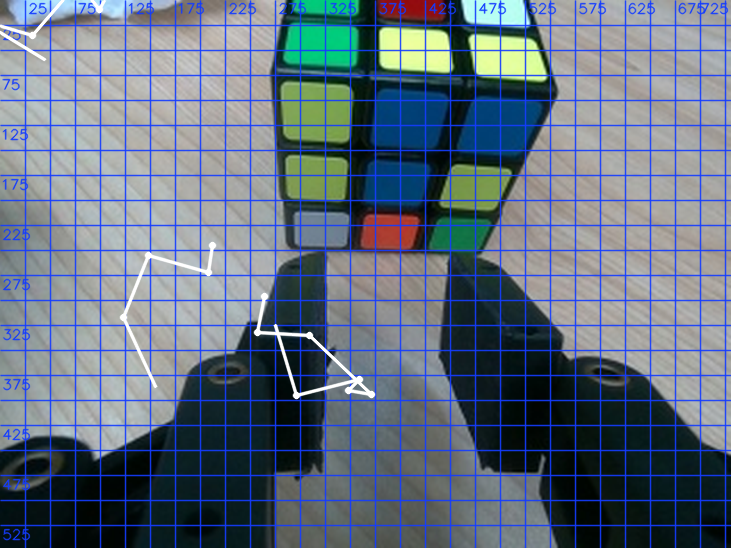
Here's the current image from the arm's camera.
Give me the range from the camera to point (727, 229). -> Estimated at 15.8 centimeters.
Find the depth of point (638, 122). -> 18.4 centimeters from the camera.
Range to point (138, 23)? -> Looks like 19.5 centimeters.
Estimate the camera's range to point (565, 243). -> About 14.9 centimeters.
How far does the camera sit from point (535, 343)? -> Estimated at 7.0 centimeters.
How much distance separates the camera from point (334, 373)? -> The camera is 12.0 centimeters from point (334, 373).
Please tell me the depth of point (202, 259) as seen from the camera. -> Looks like 13.5 centimeters.
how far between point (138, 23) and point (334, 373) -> Looks like 16.9 centimeters.
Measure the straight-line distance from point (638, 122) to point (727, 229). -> Around 5.0 centimeters.
